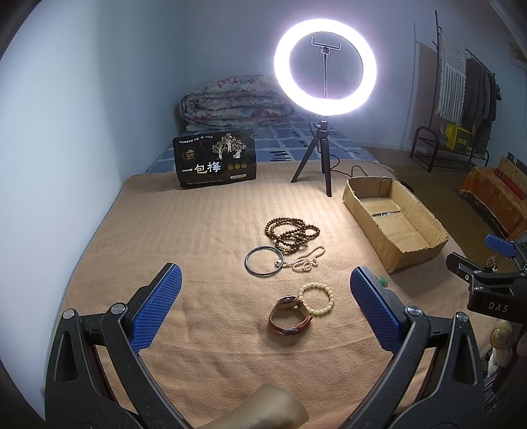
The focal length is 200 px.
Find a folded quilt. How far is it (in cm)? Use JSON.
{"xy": [237, 98], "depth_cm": 107.8}
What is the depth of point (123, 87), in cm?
50.0
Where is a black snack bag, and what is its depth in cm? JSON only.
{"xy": [216, 158], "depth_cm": 55.4}
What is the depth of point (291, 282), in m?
0.32
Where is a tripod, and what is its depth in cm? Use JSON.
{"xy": [324, 62], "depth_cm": 38.1}
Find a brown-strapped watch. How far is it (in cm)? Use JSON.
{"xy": [290, 315], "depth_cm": 27.6}
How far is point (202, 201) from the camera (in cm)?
52.2
